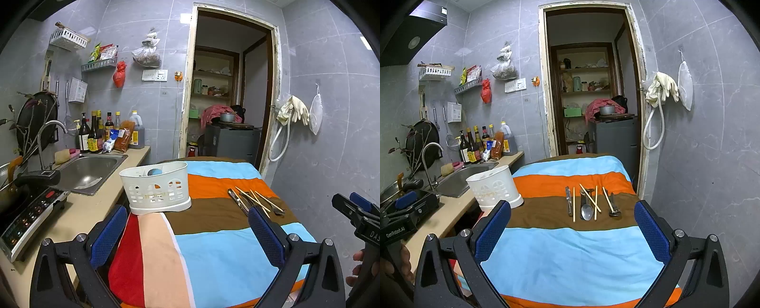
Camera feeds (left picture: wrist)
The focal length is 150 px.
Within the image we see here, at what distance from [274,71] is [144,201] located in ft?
4.261

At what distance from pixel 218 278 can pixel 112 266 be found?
0.671 feet

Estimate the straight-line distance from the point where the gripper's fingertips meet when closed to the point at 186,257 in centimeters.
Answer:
20.1

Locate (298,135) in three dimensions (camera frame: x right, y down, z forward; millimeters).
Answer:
(815, -218, 835)

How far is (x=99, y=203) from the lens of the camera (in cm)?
38.3

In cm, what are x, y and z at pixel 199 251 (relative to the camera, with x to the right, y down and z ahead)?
(2.6, 18.5, 27.3)

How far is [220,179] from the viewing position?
0.610 meters

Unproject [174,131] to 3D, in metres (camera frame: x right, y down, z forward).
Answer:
(-0.093, -0.232, 0.992)

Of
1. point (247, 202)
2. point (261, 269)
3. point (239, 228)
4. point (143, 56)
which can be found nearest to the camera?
point (261, 269)

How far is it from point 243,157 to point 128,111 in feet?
3.954

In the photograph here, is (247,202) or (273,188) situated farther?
(273,188)

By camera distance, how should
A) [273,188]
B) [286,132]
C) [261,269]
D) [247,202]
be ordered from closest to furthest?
[261,269], [247,202], [286,132], [273,188]

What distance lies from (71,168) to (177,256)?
75.6cm

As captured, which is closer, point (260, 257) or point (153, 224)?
point (260, 257)

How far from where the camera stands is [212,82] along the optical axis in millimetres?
2054

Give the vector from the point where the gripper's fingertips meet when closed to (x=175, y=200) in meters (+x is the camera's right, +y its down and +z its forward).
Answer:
(-0.032, 0.063, 0.261)

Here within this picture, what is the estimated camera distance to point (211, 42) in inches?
65.05

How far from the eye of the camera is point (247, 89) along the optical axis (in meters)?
1.732

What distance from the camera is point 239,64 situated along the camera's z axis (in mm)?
1791

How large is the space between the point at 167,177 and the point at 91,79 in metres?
1.040

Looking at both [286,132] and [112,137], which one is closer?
[112,137]

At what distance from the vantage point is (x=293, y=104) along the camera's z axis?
752 millimetres

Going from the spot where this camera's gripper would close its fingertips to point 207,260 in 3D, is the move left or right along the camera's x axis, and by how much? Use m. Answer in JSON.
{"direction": "right", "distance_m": 0.041}

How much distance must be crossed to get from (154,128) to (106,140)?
353mm

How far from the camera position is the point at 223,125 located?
154.0cm

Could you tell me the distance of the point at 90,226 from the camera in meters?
0.290

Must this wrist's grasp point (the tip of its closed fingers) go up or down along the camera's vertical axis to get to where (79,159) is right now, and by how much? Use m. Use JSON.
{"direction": "up", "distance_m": 0.069}
